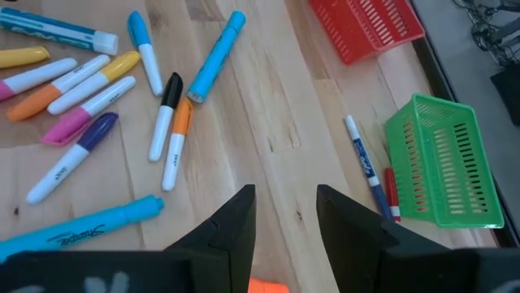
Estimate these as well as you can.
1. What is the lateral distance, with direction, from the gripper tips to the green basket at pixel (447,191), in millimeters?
Right: 243 millimeters.
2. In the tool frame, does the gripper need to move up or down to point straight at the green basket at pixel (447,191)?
Down.
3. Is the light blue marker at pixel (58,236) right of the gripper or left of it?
Left.
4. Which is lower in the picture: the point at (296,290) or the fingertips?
The point at (296,290).
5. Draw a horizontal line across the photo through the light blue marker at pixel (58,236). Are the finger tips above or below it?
Above.
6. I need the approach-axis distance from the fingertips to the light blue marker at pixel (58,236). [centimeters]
5.2 centimeters.
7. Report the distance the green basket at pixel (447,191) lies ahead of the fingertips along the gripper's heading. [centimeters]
21.6 centimeters.
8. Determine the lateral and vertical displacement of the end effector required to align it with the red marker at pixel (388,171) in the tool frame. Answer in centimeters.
Right: 14.8 centimeters and down: 8.6 centimeters.
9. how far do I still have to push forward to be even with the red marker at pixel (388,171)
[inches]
7.9 inches.
